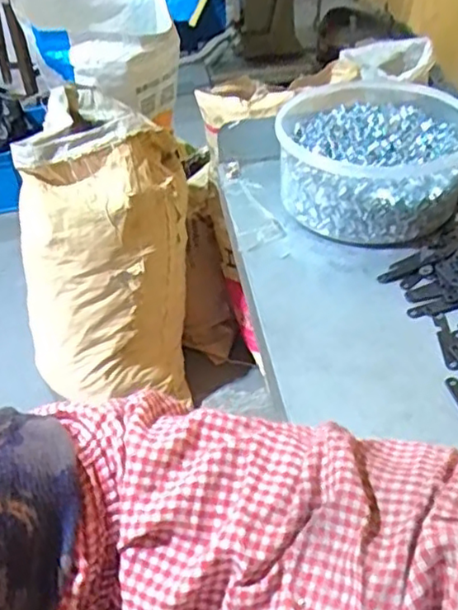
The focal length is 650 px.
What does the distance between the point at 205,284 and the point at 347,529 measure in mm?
1399

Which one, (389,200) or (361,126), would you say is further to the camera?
(361,126)

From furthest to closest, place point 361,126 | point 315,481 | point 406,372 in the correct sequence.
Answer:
point 361,126 → point 406,372 → point 315,481

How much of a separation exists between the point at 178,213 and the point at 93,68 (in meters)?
0.45

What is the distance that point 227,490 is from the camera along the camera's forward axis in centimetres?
25.3

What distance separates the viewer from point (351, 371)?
396 millimetres

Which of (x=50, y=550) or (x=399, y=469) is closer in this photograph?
(x=50, y=550)

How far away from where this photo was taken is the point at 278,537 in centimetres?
23.5

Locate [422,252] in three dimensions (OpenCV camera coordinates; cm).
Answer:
(14.3, -3.9, 48.1)

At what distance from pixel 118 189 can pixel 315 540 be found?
100.2cm

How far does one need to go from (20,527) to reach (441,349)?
0.28 metres

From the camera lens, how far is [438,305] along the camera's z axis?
0.43m

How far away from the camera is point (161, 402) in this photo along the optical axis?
299 mm

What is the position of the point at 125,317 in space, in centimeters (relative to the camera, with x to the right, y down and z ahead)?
(-20.3, 2.4, 125.8)

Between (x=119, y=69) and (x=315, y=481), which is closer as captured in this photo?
(x=315, y=481)

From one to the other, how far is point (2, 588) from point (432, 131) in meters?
0.46

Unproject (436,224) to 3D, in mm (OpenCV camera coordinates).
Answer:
(158, -62, 499)

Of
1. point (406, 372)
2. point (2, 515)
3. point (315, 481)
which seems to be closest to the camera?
point (2, 515)

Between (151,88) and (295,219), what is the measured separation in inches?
44.97

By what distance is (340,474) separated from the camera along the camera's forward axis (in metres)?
0.24

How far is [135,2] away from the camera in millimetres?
1673

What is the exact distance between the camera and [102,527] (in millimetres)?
255

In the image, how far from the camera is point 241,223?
1.743 feet
